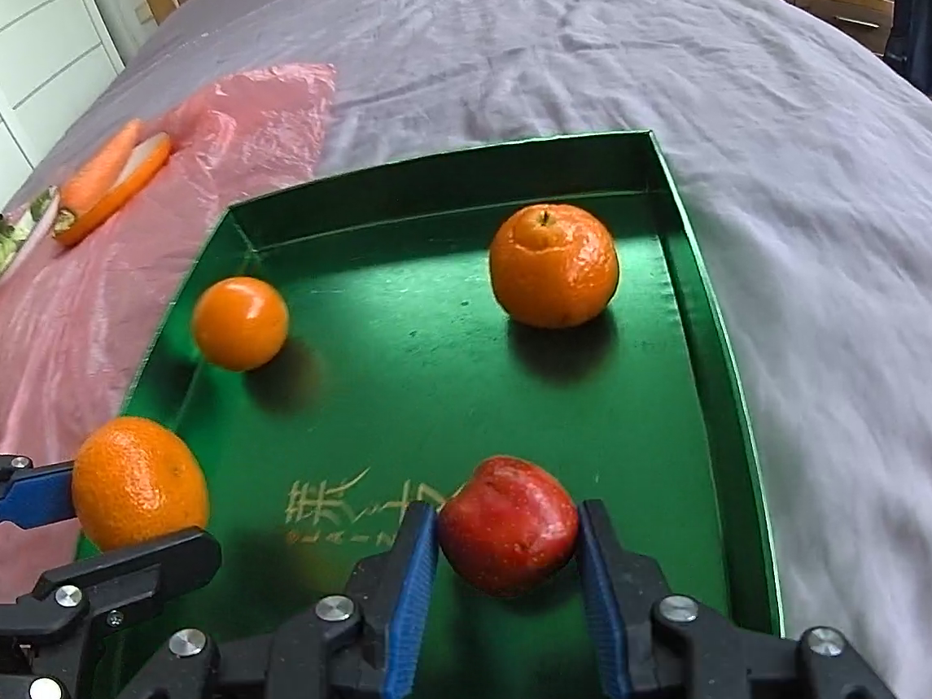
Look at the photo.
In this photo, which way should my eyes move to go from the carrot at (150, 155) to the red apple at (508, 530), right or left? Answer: Right.
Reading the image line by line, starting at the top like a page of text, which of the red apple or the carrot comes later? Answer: The red apple.
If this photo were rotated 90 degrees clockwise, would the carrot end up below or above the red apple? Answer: Above.
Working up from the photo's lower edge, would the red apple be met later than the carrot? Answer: No.
